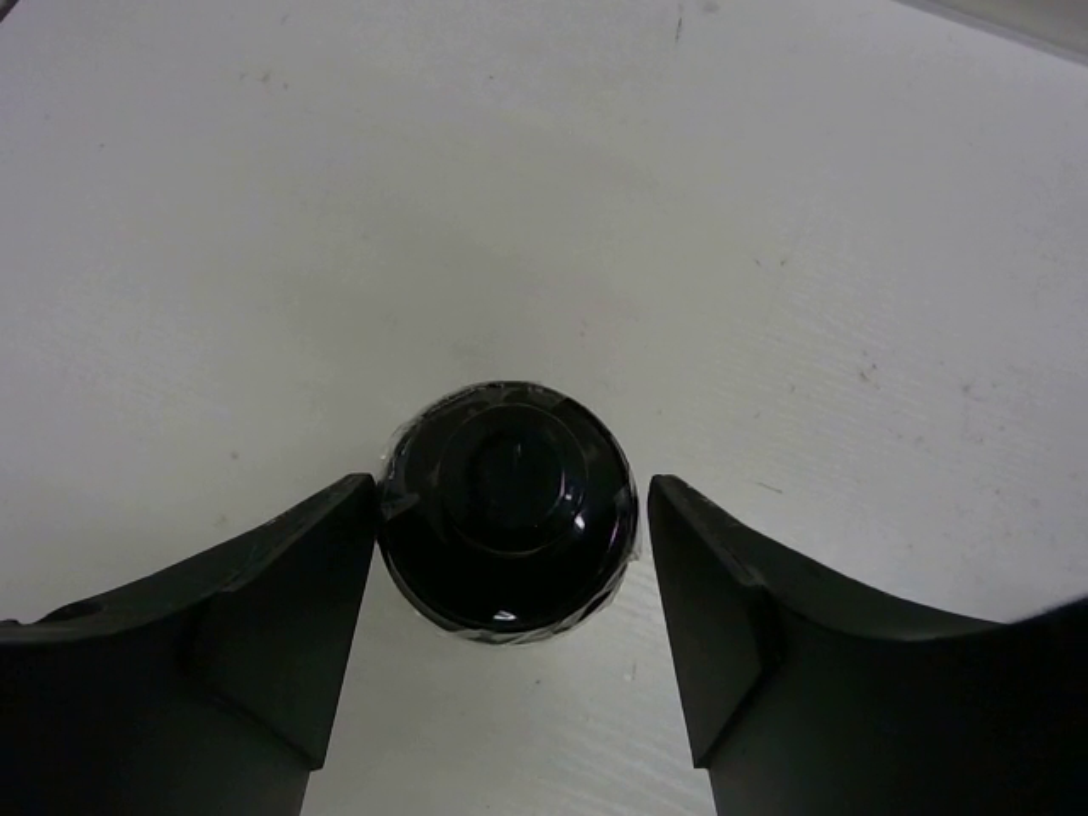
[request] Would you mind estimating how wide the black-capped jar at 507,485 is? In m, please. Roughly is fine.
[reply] 0.05 m
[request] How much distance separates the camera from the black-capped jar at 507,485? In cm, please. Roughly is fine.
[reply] Maybe 13 cm.
